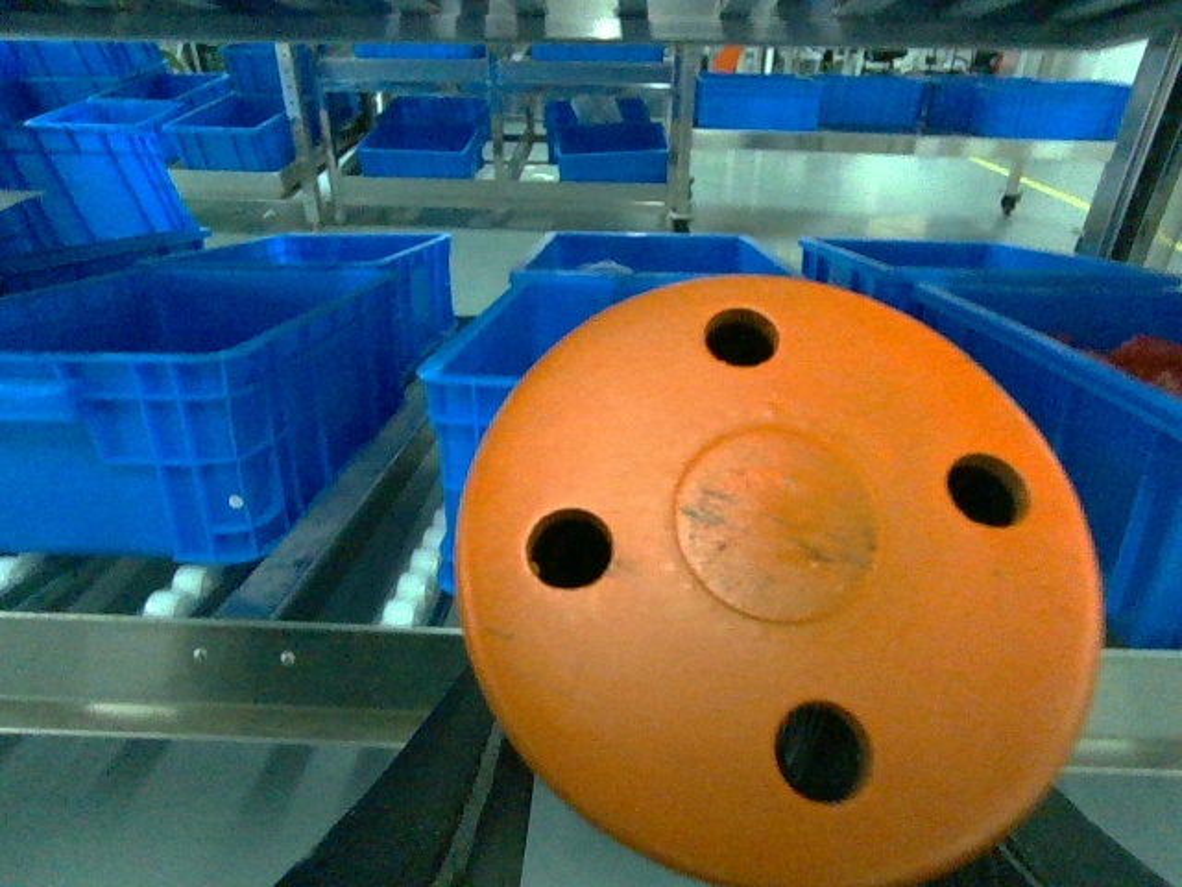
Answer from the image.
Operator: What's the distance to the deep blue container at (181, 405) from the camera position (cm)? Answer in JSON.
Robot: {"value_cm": 50.9}
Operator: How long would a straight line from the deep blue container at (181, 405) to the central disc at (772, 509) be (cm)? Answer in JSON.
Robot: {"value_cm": 53.1}
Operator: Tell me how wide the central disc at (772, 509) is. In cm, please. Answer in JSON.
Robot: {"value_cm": 2.1}
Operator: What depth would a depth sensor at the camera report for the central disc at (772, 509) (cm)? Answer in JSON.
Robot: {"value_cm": 7.8}
